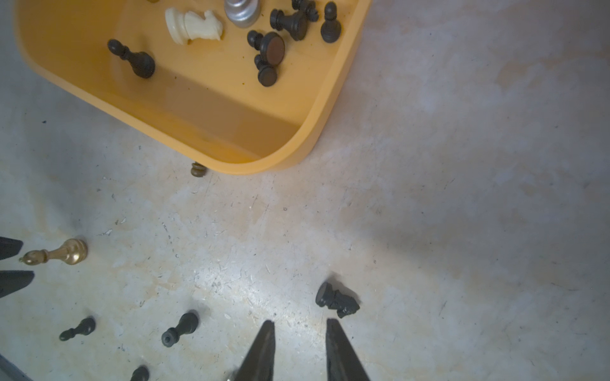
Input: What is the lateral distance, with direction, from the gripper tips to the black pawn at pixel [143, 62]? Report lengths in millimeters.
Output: I need to move sideways to line up with the black pawn at pixel [143, 62], and the move is 145 millimeters to the left.
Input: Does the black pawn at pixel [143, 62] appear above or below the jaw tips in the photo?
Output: The black pawn at pixel [143, 62] appears above the jaw tips in the photo.
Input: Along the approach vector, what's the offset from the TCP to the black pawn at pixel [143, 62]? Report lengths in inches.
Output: Only counting the approach direction, the black pawn at pixel [143, 62] is forward of the fingertip plane by 6.3 inches.
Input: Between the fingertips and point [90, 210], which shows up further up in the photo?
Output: In the photo, point [90, 210] appears further up.
